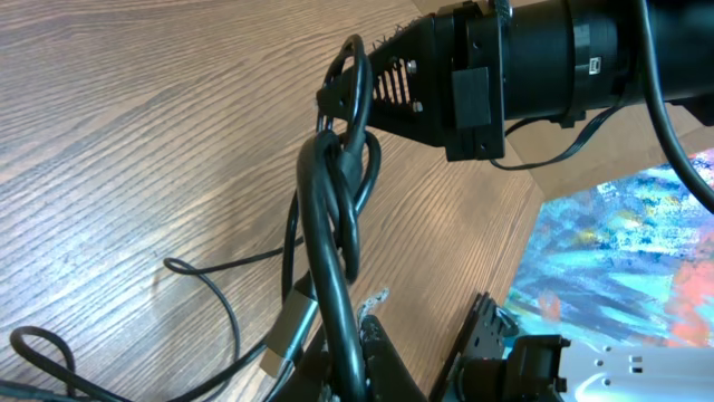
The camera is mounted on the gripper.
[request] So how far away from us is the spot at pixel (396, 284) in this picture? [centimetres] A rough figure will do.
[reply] 50 cm
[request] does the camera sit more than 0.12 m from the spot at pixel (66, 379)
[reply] yes
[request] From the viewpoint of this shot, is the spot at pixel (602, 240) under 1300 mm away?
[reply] yes
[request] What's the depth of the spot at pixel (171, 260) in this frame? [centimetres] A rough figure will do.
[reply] 34 cm
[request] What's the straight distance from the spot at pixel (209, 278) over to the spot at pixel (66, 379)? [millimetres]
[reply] 127 mm
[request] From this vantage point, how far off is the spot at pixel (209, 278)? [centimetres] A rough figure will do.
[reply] 36 cm
